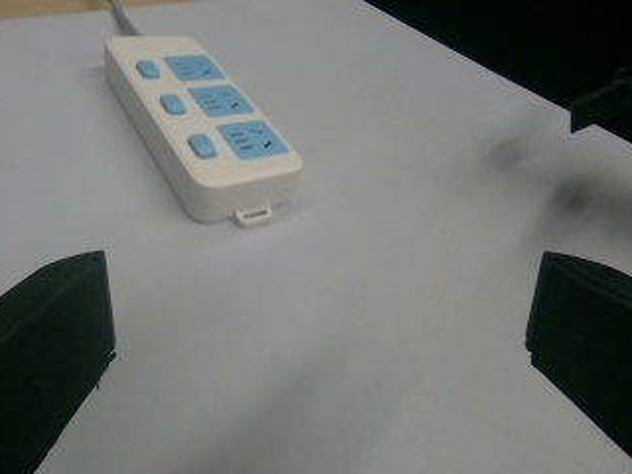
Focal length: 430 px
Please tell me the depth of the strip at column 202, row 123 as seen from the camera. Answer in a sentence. The z-distance from the camera to the strip at column 202, row 123 is 24.9 cm.
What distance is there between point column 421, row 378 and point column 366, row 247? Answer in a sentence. The 3D distance between point column 421, row 378 and point column 366, row 247 comes to 8.3 cm.
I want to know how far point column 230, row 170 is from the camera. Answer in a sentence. Point column 230, row 170 is at a depth of 22.8 cm.
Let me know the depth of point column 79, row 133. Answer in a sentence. In camera coordinates, point column 79, row 133 has a depth of 25.4 cm.
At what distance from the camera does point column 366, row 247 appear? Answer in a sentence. From the lens, point column 366, row 247 is about 26.4 cm away.
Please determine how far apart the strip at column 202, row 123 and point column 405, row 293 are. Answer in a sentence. distance from the strip at column 202, row 123 to point column 405, row 293 is roughly 15.4 cm
